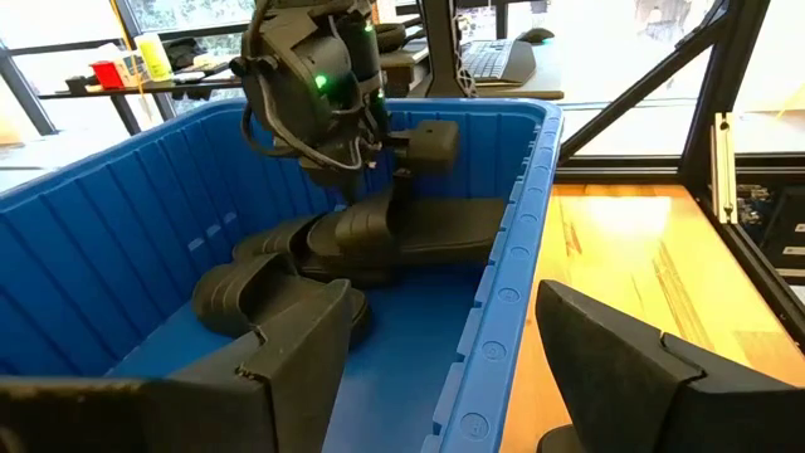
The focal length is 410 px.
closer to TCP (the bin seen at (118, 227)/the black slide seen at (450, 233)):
the black slide
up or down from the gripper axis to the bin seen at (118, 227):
down
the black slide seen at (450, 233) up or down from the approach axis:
down
